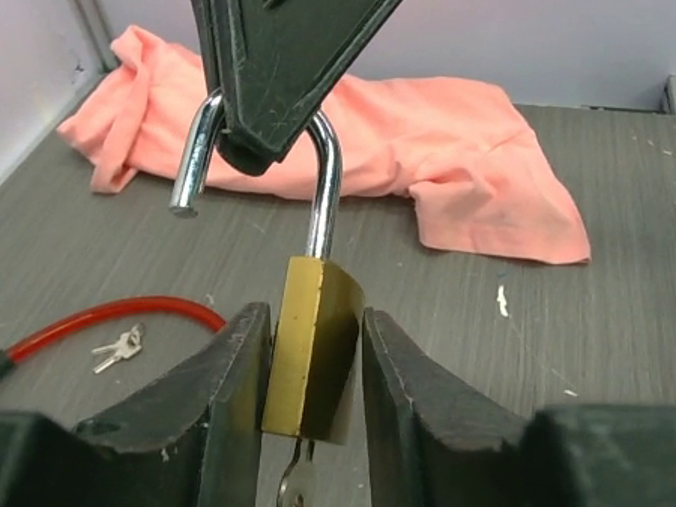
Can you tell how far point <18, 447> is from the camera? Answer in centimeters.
3.4 cm
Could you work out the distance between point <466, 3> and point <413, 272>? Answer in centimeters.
33.8 cm
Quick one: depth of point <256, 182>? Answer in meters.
0.580 m
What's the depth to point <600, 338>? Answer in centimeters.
45.5 cm
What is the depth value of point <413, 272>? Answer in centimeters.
51.5 cm
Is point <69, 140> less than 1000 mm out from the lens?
Yes
